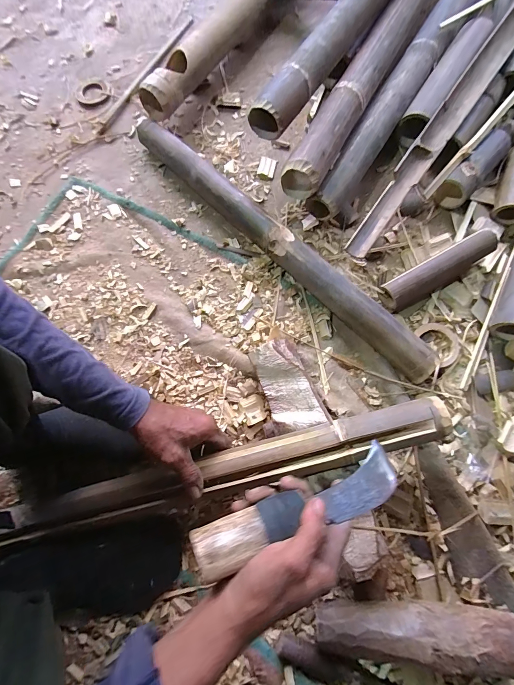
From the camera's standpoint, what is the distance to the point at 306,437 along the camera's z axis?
41.8cm

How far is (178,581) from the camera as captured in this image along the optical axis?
45.4 cm

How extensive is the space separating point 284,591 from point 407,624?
25.2 cm

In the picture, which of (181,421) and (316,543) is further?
(181,421)

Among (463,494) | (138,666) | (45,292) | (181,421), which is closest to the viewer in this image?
(138,666)

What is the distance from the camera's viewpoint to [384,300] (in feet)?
1.768

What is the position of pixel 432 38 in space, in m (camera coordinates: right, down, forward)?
(0.325, -0.564, 0.603)

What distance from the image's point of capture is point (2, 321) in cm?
29.7

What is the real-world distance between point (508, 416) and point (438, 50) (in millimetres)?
674

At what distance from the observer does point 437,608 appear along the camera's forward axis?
40.9cm

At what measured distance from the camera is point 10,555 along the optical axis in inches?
16.37

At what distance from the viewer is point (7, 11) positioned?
69.5 cm

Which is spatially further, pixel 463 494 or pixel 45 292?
pixel 45 292

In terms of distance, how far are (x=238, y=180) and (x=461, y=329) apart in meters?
0.475

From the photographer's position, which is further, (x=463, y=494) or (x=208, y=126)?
(x=208, y=126)

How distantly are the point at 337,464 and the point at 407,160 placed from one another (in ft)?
1.642

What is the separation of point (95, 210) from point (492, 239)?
684mm

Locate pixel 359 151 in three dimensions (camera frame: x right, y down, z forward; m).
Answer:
(0.172, -0.320, 0.545)

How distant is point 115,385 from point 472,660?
0.511m

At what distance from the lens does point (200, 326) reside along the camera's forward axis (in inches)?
21.44

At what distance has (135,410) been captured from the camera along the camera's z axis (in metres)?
0.370

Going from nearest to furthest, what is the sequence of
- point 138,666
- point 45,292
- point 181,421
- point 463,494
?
1. point 138,666
2. point 181,421
3. point 463,494
4. point 45,292

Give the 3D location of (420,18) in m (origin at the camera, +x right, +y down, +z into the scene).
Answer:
(0.323, -0.640, 0.643)
